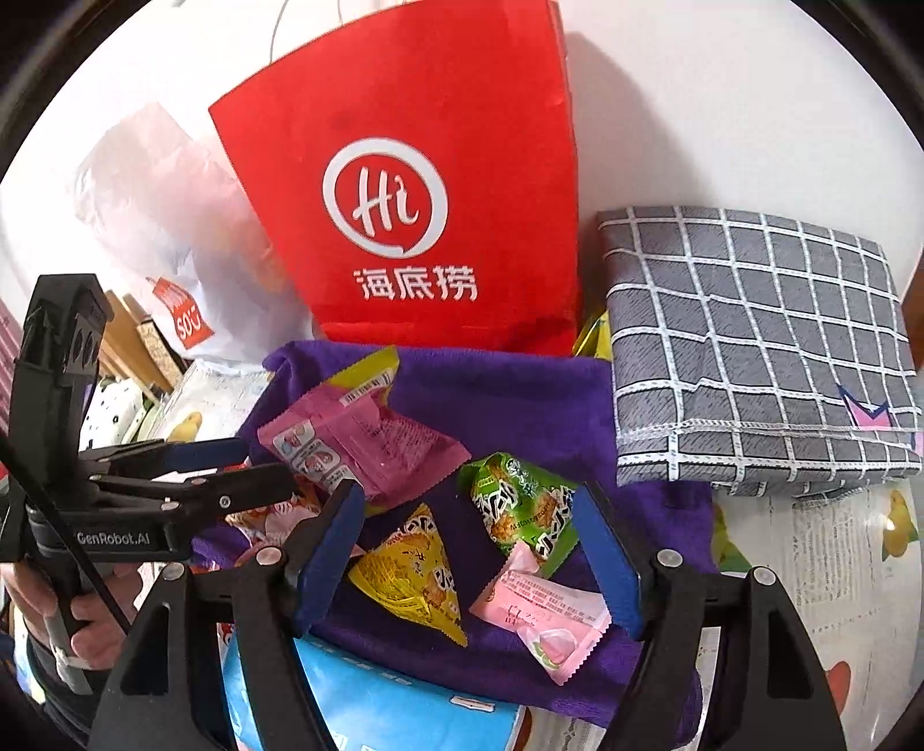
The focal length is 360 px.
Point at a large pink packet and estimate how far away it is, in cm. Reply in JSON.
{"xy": [369, 439], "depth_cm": 19.7}
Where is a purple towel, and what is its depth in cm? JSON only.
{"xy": [520, 387], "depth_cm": 25.5}
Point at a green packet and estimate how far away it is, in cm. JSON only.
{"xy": [520, 508], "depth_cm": 17.3}
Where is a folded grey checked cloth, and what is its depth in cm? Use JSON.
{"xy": [751, 346], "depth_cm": 18.5}
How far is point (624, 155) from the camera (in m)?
0.222
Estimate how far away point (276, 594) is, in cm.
5.8
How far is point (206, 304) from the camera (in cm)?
25.6
